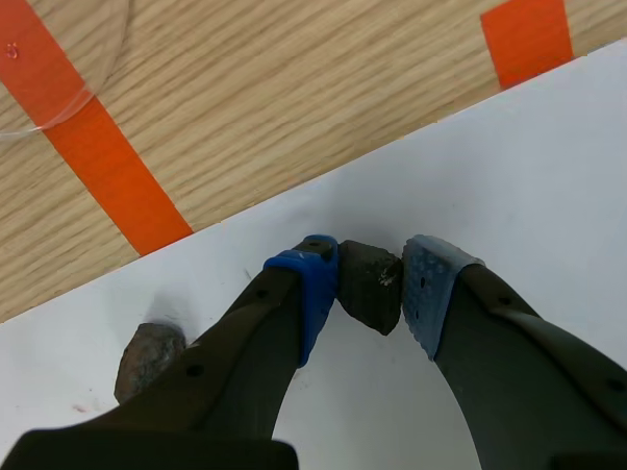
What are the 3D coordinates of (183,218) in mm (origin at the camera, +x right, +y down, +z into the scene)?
(-39, -5, 124)

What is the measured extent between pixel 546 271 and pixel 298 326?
0.079m

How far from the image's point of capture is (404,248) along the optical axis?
12.2 centimetres

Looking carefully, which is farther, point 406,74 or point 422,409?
point 422,409

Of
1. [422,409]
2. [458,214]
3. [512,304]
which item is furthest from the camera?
[422,409]

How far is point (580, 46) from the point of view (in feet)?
0.332

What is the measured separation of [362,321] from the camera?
13.6 cm

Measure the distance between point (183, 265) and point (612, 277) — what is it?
135 millimetres

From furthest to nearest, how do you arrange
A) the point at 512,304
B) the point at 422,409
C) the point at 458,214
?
the point at 422,409 → the point at 458,214 → the point at 512,304

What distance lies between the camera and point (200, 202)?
12.2cm

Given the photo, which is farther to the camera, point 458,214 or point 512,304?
point 458,214

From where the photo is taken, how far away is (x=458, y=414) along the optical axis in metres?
0.149

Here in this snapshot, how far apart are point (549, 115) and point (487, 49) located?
25 mm

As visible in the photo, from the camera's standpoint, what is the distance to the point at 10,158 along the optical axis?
120mm

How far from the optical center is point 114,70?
0.109 meters

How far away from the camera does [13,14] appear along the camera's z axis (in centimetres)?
10.5

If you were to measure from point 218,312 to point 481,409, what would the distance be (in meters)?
0.084

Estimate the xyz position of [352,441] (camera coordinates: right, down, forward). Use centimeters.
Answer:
(1.5, 8.1, 15.7)

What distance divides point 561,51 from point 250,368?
107mm

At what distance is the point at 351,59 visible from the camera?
0.105 m

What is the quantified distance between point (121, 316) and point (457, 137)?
12.1cm

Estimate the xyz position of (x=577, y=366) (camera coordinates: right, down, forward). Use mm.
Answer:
(46, 23, 70)

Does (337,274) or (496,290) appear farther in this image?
(337,274)
